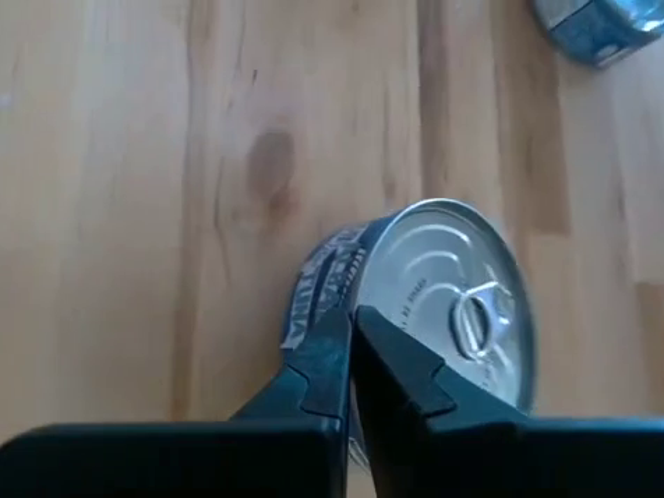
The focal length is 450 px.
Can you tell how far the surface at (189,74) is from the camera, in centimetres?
~15.5 centimetres
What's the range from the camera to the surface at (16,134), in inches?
~5.1 inches
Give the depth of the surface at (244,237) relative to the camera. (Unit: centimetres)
~15.4 centimetres
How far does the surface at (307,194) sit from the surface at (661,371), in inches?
~8.2 inches
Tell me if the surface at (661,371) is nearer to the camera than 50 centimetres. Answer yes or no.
yes
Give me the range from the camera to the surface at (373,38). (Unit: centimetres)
~19.2 centimetres
